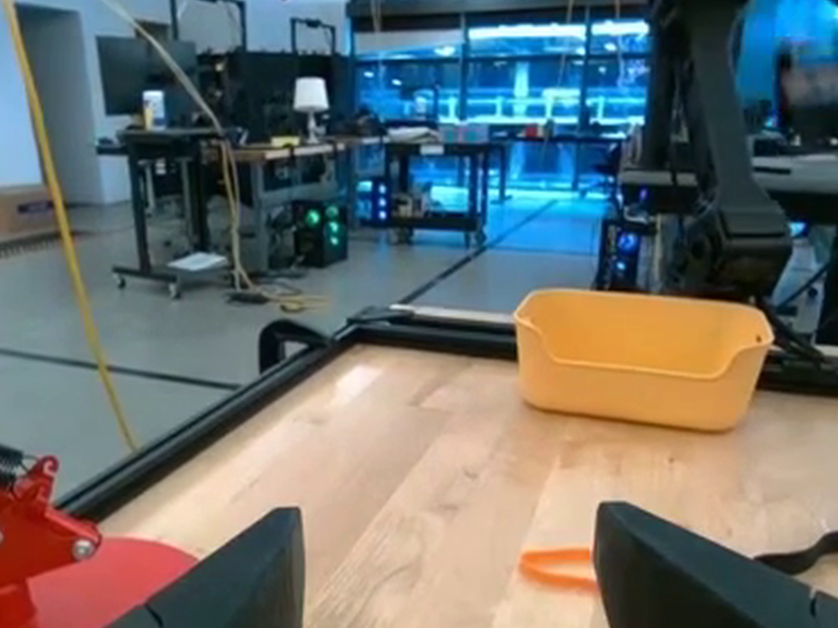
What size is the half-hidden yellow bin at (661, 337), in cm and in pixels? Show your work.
Real span ≈ 18.4 cm
Edge pixels: (519, 345), (758, 371)
Span in pixels = √((758 - 519)² + (371 - 345)²) = 240 px
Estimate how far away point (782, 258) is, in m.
0.660
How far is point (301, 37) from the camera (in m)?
4.757
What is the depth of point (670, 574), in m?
0.083
